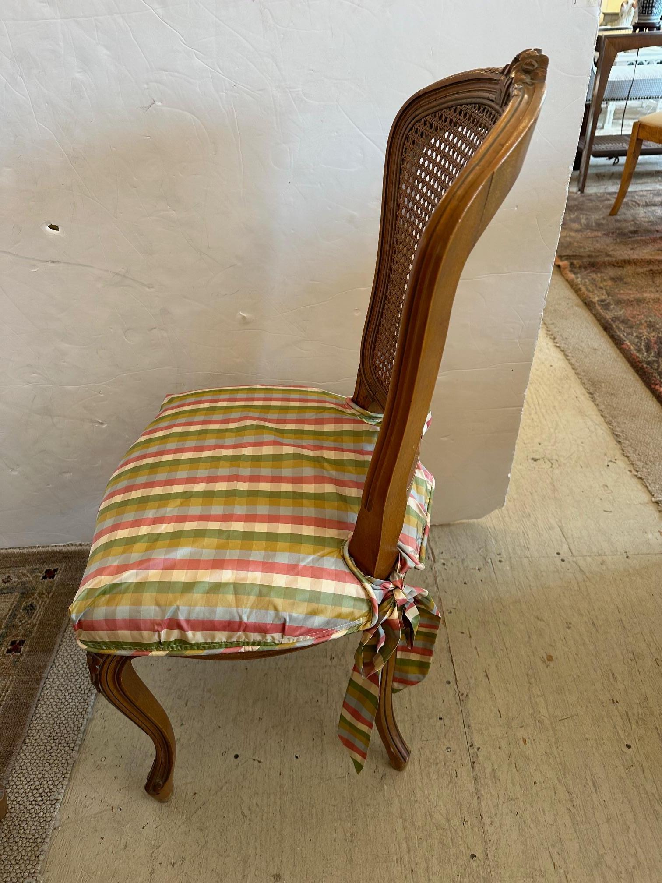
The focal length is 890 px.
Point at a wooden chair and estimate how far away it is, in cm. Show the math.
Location: (384, 468)
Edges: (146, 786), (543, 55)
Size in pixels = √((543 - 146)² + (786 - 55)²) = 832 px
Real size ≈ 101.6 cm
Distance = focal length × real size / size in pixels = 890 × 101.6 / 832 = 108.7 cm
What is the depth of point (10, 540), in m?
1.798
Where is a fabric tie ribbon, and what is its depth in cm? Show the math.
Location: (378, 644)
Edges: (354, 765), (419, 564)
Size in pixels = √((419 - 354)² + (765 - 564)²) = 211 px
Real size ≈ 28.2 cm
Distance = focal length × real size / size in pixels = 890 × 28.2 / 211 = 118.9 cm
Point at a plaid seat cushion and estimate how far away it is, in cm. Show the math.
Location: (237, 526)
Edges: (73, 622), (378, 431)
Size in pixels = √((378 - 73)² + (622 - 431)²) = 360 px
Real size ≈ 45.4 cm
Distance = focal length × real size / size in pixels = 890 × 45.4 / 360 = 112.2 cm
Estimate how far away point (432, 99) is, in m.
1.096
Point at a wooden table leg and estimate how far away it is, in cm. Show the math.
Location: (595, 105)
Edges: (579, 192), (607, 40)
Size in pixels = √((607 - 579)² + (192 - 40)²) = 155 px
Real size ≈ 59.5 cm
Distance = focal length × real size / size in pixels = 890 × 59.5 / 155 = 341.6 cm
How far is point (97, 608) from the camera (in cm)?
108.4
